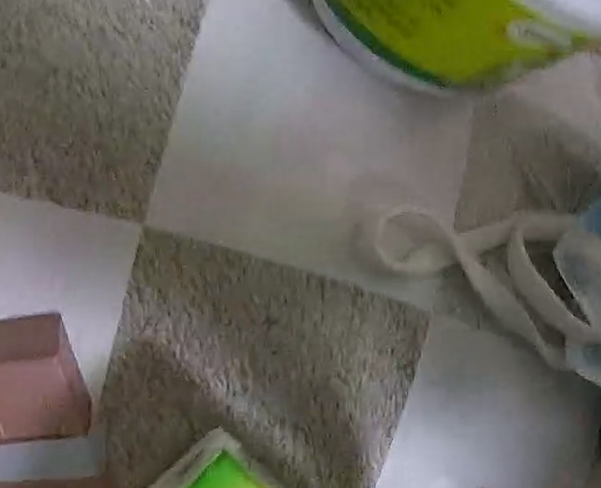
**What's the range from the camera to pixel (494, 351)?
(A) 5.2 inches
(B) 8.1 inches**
(A) 5.2 inches

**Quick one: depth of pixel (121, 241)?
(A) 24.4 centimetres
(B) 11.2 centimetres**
(B) 11.2 centimetres

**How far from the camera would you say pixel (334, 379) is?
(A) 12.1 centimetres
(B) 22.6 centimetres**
(A) 12.1 centimetres

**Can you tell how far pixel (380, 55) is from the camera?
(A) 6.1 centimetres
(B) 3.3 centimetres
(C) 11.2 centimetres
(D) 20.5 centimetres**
(C) 11.2 centimetres

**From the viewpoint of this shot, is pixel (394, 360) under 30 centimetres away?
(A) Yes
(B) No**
(A) Yes

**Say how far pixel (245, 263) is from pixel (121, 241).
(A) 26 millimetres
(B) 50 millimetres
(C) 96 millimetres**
(A) 26 millimetres

